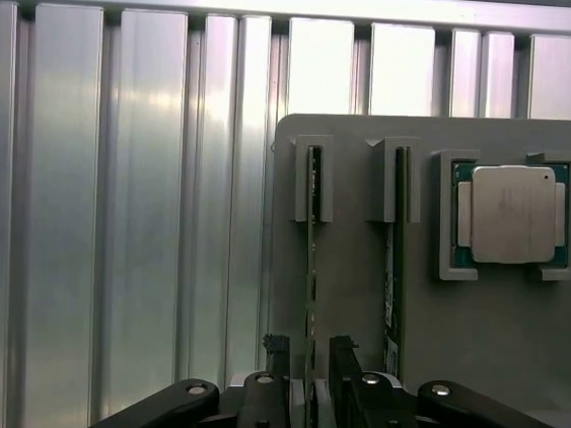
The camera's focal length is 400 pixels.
what is distance of the spot at pixel column 176, row 204 to the camera
(A) 157.9 cm (B) 38.7 cm (C) 19.2 cm (D) 78.2 cm
C

the camera and the counter at pixel column 121, row 227 more than 26 cm apart?
(A) No (B) Yes
A

How far away does the grey holder at pixel column 353, row 300 sit from the point where this was shot?
(A) 18.4 cm (B) 10.4 cm
A

depth of the spot at pixel column 461, row 371
(A) 18.5 cm (B) 10.0 cm
A

Distance of the spot at pixel column 259, row 163 from the lens?
(A) 19.3 cm (B) 27.1 cm (C) 13.8 cm
A

Need depth of the spot at pixel column 528, row 394 from the camera.
(A) 18.6 cm (B) 13.2 cm
A

